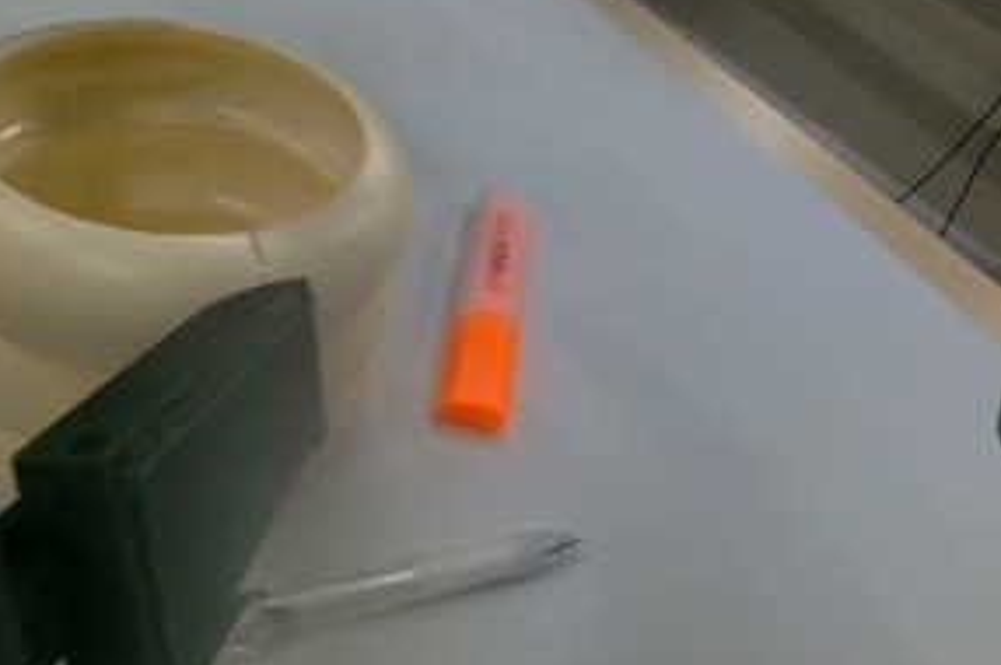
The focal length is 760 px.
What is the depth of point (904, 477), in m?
0.30
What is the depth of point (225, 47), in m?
0.20
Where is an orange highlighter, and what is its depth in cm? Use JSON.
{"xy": [474, 397], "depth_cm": 24.5}
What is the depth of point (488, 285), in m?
0.28
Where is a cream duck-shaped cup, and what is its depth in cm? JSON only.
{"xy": [134, 166], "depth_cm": 20.9}
